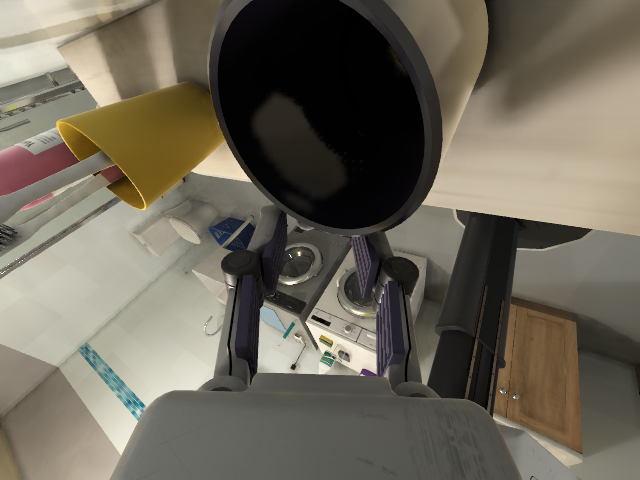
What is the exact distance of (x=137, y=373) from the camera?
2.450 meters

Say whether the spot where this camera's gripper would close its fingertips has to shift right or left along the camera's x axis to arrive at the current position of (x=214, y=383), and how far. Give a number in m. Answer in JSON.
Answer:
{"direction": "left", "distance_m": 0.027}

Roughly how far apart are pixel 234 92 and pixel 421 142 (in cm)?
8.6

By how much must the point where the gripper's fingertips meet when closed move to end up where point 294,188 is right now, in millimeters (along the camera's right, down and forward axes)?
(-12, -24, -18)

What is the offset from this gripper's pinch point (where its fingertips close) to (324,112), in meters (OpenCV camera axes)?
(0.002, -0.070, 0.004)

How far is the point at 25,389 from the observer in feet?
8.317

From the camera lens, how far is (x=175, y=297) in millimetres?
3055

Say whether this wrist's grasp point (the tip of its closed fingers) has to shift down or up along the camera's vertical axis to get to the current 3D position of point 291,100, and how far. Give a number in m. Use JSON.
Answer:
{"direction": "up", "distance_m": 0.066}

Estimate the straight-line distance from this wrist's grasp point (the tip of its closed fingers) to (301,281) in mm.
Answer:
1886

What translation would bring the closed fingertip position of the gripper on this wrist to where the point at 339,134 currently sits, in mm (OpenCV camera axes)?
(11, -59, 7)

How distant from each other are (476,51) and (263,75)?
0.252 feet

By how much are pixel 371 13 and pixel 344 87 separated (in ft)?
0.370

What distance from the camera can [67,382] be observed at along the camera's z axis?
255.2 centimetres

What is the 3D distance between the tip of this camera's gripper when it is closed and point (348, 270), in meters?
1.861

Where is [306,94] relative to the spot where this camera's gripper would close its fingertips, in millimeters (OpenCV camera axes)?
(-7, -73, -8)

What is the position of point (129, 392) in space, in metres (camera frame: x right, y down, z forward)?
(-1.732, 1.387, 2.331)

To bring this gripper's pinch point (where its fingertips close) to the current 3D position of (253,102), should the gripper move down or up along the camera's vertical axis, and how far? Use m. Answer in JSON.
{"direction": "up", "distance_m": 0.055}

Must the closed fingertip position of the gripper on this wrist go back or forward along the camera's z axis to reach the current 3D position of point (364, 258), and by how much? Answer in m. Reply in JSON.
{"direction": "back", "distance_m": 0.018}

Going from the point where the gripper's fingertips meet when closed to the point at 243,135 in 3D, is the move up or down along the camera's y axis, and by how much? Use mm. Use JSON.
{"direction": "up", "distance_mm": 42}

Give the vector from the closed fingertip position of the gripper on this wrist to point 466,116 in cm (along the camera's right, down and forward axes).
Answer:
(7.8, -6.6, 0.1)
